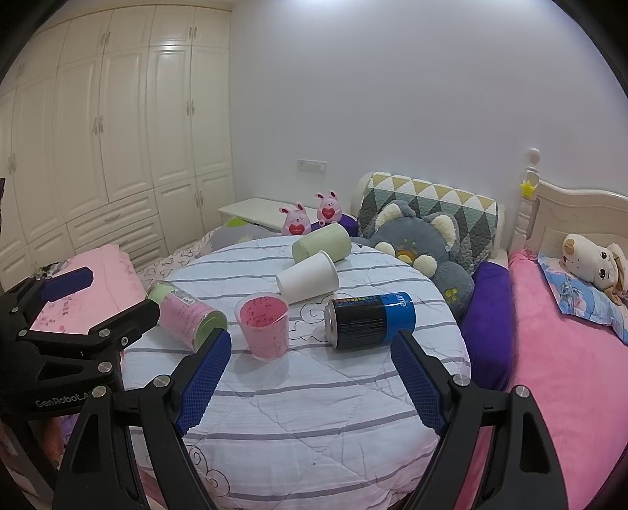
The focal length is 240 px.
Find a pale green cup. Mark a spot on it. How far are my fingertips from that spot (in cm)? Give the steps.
Where the fingertips would meet: pixel (311, 335), depth ≈ 12.9 cm
Pale green cup: pixel (322, 242), depth ≈ 46.7 cm
Ahead = object depth - fingertip depth = 46.7 - 12.9 = 33.8 cm
Right of the fingertips ≈ 2.4 cm
Down from the fingertips ≈ -8.7 cm
Straight-line distance = sqrt(ahead^2 + right^2 + down^2) = sqrt(33.8^2 + 2.4^2 + (-8.7)^2) = 35.0 cm
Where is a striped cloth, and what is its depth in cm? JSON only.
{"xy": [314, 412], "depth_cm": 22.5}
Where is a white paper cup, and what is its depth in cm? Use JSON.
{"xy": [308, 277], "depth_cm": 37.6}
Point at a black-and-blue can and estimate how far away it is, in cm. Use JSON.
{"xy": [371, 320], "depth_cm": 28.3}
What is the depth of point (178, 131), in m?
1.522
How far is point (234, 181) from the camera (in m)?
2.122
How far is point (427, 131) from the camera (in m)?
0.959
